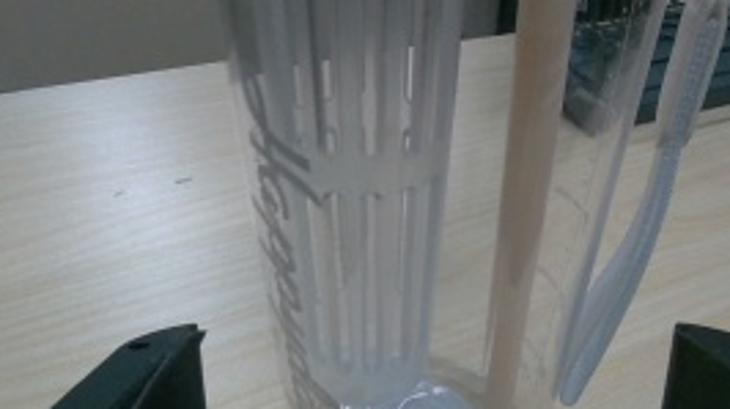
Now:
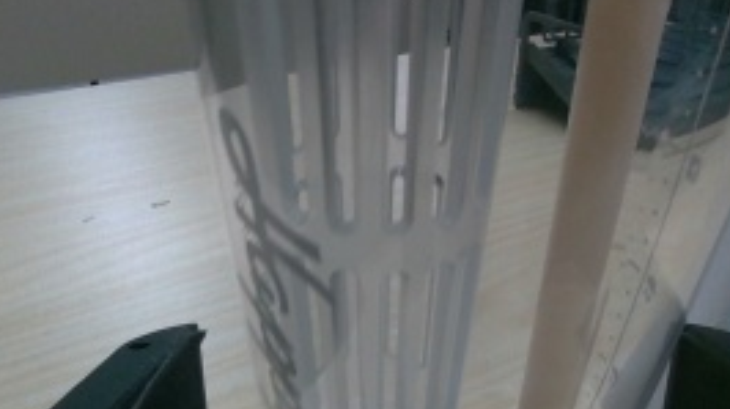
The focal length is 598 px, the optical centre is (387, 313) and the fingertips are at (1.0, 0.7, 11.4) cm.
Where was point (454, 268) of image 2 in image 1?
[419, 192]
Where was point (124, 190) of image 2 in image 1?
[153, 168]
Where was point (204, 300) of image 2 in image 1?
[223, 261]
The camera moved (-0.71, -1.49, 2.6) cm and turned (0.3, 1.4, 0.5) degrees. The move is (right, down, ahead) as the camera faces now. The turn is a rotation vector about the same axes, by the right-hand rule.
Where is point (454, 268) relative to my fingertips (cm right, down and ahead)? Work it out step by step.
In image 1: (419, 192)
Lens distortion: small
Corrected for the turn = (419, 192) rotated by (-0.3, -1.4, -0.5) degrees = (403, 195)
Parallax in y = 195 − 268 = -73 px
Pixels from centre = 195 − 313 = -118 px
Depth = (focal length × move down − pixels from centre × move ahead) ÷ parallax = (598 × (-1.49) − (-118) × 2.6) ÷ (-73) = (-891.02 − (-306.8)) ÷ (-73) = -584.22 ÷ (-73) = 8.0 cm
Right of the camera = (x − centre x) × depth ÷ focal length = (454 − 387) × 8.0 ÷ 598 = 0.9 cm
Down from the camera = (y − centre y) × depth ÷ focal length = (268 − 313) × 8.0 ÷ 598 = -0.6 cm
Offset = (right, down, depth) − fingertips = (0.9, -0.6, 8.0) − (1.0, 0.7, 11.4) = (-0.1, -1.3, -3.4) cm
Would closing now pinch that exact spot? no
